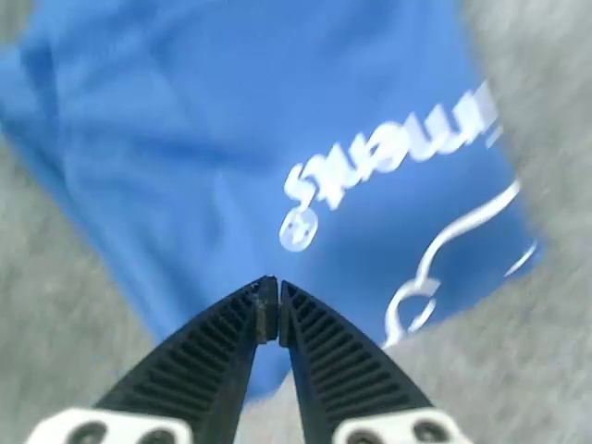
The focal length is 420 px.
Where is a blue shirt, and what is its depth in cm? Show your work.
Location: (231, 139)
Edges: (32, 174), (513, 174)
Apparent size = 513 − 32 = 481 px
Physical size ≈ 18.6 cm
Depth = focal length × physical size ÷ apparent size = 420 × 18.6 ÷ 481 = 16.2 cm
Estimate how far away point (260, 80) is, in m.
0.149
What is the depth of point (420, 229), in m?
0.170
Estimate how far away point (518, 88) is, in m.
0.152
